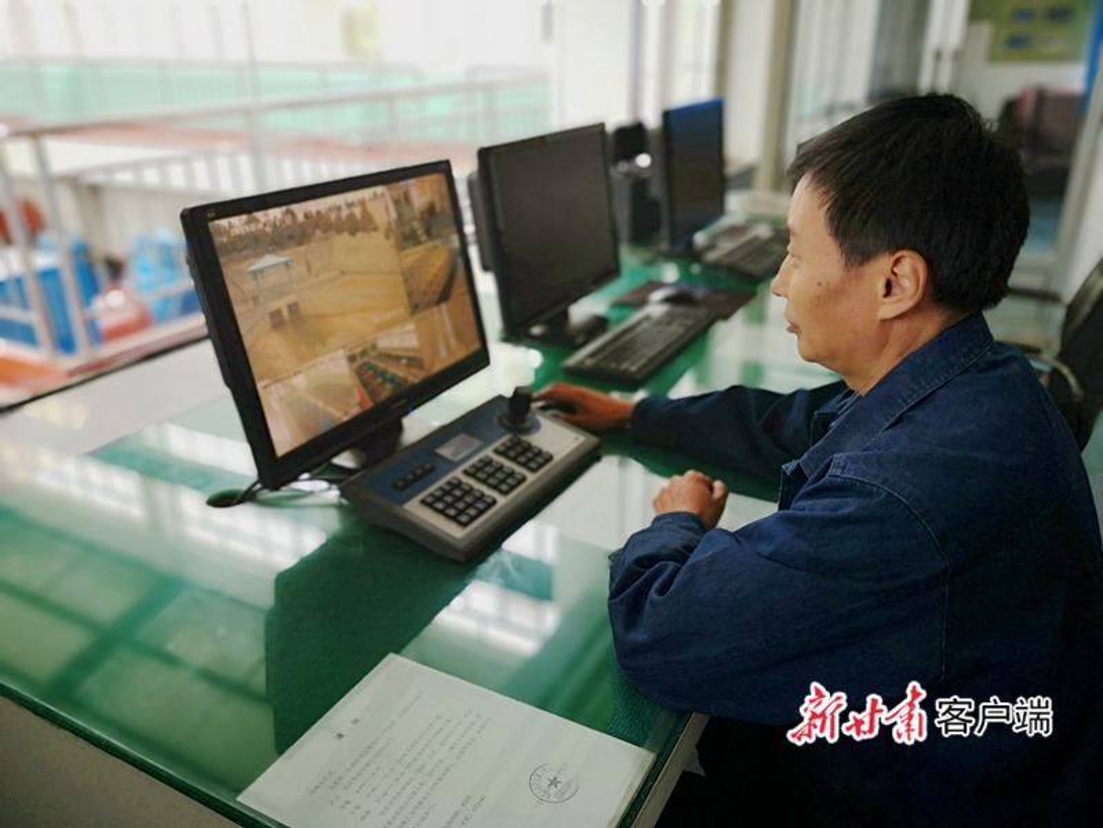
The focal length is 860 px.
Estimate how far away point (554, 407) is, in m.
1.403
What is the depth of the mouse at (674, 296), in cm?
204.3
